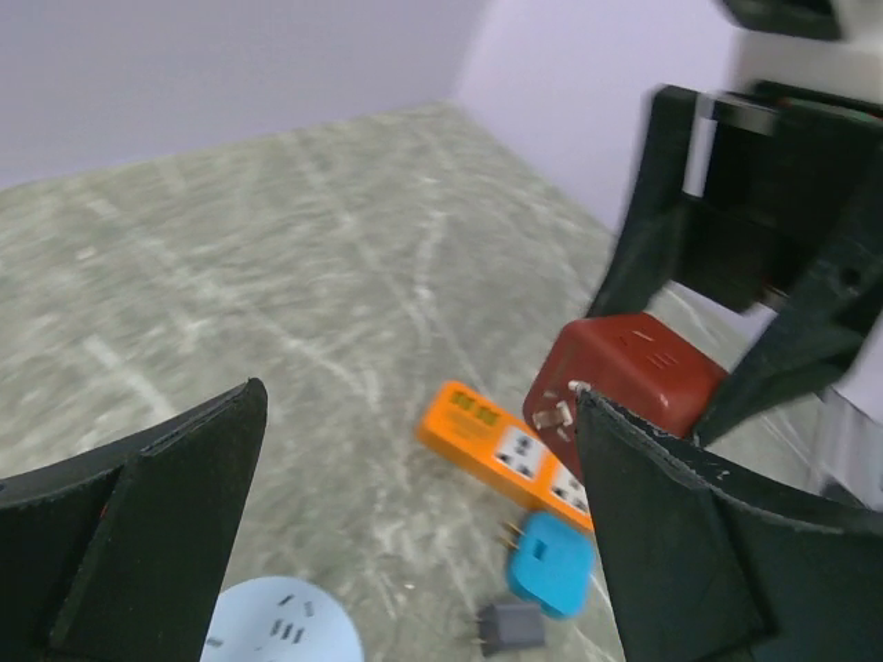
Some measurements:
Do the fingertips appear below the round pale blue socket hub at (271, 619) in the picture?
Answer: no
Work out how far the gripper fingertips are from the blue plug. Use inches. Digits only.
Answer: 11.6
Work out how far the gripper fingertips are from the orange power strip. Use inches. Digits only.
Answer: 11.0
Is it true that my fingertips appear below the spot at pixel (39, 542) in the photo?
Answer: no
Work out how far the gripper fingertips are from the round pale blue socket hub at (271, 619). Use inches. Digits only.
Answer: 8.4
